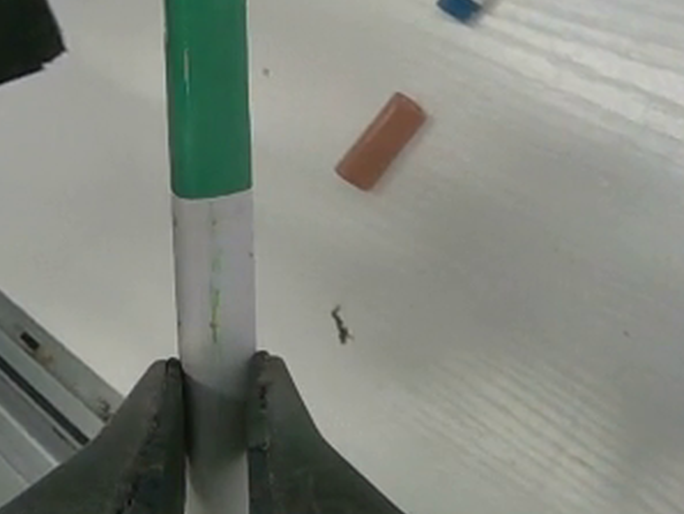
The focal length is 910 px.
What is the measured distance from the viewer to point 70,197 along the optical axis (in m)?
0.368

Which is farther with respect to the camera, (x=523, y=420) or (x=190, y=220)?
(x=523, y=420)

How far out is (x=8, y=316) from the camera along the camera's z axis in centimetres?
38.8

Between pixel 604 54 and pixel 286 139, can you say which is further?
pixel 286 139

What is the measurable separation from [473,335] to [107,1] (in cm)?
20.7

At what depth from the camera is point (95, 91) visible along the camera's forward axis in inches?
14.28

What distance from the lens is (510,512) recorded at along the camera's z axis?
0.255m

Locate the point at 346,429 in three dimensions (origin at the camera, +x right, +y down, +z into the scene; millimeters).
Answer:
(1, 54, 287)

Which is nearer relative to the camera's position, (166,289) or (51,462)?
(166,289)

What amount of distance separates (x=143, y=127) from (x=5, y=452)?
0.155m

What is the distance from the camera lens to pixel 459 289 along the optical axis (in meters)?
0.267

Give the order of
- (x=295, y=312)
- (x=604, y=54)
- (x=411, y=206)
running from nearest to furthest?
(x=604, y=54)
(x=411, y=206)
(x=295, y=312)

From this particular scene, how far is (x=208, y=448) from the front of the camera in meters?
0.106

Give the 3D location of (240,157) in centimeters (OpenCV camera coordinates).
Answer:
(-1.5, -1.4, 13.2)

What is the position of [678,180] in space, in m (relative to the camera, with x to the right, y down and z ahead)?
(0.083, -0.019, 0.236)

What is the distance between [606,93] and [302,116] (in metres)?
0.100

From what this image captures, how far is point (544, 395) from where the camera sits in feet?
0.825

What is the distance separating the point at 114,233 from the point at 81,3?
0.331ft

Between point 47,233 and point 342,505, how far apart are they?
317 millimetres

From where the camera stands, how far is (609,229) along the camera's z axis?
0.803 ft

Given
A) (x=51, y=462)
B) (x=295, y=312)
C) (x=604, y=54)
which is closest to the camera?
(x=604, y=54)

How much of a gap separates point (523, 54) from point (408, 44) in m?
0.038

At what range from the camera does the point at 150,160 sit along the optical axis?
1.125 ft
